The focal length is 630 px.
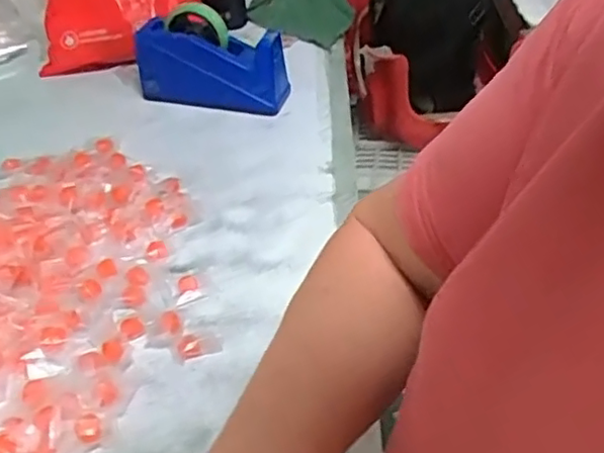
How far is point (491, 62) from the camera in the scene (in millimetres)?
1080

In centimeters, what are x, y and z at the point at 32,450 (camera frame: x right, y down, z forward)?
(-20.6, 17.1, 47.4)

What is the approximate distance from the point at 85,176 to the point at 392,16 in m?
0.52

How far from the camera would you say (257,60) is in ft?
2.71

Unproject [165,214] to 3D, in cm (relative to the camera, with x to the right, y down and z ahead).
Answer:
(-14.7, -1.2, 67.4)

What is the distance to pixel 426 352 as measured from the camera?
0.892ft

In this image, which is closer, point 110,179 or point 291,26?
point 110,179

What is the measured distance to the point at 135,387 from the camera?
0.53 metres

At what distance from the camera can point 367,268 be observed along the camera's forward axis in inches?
13.58

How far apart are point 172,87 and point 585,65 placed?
0.72 meters

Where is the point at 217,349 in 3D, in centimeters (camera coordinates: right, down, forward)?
(-7.6, 11.0, 56.2)

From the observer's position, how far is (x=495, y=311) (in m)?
0.24

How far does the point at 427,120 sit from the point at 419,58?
101 mm

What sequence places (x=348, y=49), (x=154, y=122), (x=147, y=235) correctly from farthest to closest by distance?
(x=348, y=49)
(x=154, y=122)
(x=147, y=235)

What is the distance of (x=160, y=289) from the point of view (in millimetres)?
623

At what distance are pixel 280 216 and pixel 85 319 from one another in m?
0.23

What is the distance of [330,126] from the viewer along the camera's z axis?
2.740 ft

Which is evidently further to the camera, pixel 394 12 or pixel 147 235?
pixel 394 12

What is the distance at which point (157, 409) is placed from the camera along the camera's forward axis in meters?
0.52

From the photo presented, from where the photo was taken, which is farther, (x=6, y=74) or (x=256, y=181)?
(x=6, y=74)

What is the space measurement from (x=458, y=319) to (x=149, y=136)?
638 mm

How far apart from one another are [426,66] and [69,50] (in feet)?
1.80

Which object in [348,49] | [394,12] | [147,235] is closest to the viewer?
[147,235]
